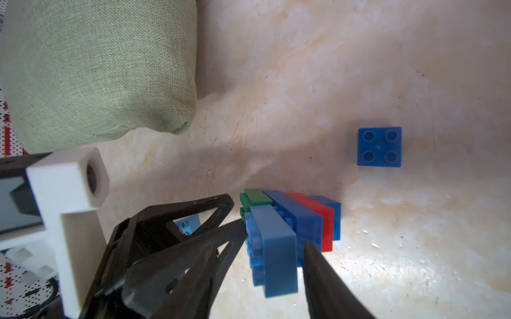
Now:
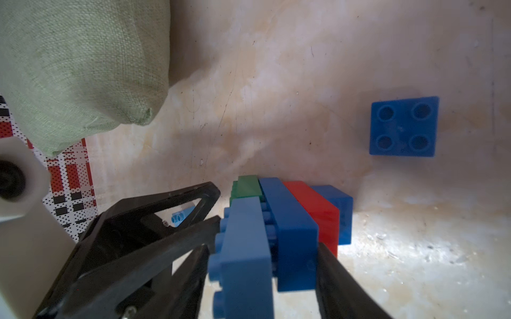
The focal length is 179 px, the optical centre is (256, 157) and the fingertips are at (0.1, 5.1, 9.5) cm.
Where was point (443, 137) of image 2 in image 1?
[406, 155]
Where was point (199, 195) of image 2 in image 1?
[217, 205]
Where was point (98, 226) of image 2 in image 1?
[132, 228]
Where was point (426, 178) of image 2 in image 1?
[396, 184]
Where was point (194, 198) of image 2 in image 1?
[213, 207]
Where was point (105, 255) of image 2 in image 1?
[141, 251]
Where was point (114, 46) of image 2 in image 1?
[165, 70]
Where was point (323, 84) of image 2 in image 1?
[321, 113]
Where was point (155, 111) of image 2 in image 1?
[190, 123]
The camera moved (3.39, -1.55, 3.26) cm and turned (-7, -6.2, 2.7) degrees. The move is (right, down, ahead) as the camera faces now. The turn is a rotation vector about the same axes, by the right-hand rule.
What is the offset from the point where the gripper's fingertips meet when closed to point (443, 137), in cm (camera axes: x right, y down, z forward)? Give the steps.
Same point in image 1: (406, 155)
Lens distortion: small
Without the rotation = (406, 155) rotated by (7, 6.2, -2.7) degrees = (444, 123)
Disparity in y = 123 − 137 = -14 px
Pixels from centre = 123 − 157 = -34 px
Depth = (focal length × move down − pixels from centre × move ahead) / disparity = (179 × (-1.55) − (-34) × 3.26) / (-14) = (-277.45 − (-110.84)) / (-14) = -166.61 / (-14) = 11.9 cm
Right of the camera = (x − centre x) × depth / focal length = (443 − 256) × 11.9 / 179 = 12.4 cm
Down from the camera = (y − centre y) × depth / focal length = (137 − 157) × 11.9 / 179 = -1.3 cm
From the fingertips = (right, down, depth) − fingertips = (12.4, -1.3, 11.9) − (0.1, 5.1, 9.5) = (12.3, -6.4, 2.4) cm
Would closing now pinch that exact spot? no
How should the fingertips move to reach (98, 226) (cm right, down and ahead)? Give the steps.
Same point in image 1: (132, 228)
Lens distortion: small
Without the rotation = (132, 228) rotated by (7, 6.2, -2.7) degrees = (165, 205)
Disparity in x = 165 − 98 = 67 px
Pixels from centre = 165 − 256 = -91 px
Depth = (focal length × move right − pixels from centre × move ahead) / disparity = (179 × 3.39 − (-91) × 3.26) / 67 = (606.81 − (-296.66)) / 67 = 903.47 / 67 = 13.5 cm
Right of the camera ≈ -12.0 cm
Down from the camera ≈ 4.9 cm
From the fingertips = (right, down, depth) − fingertips = (-12.0, 4.9, 13.5) − (0.1, 5.1, 9.5) = (-12.1, -0.2, 4.0) cm
Would closing now pinch that exact spot? no
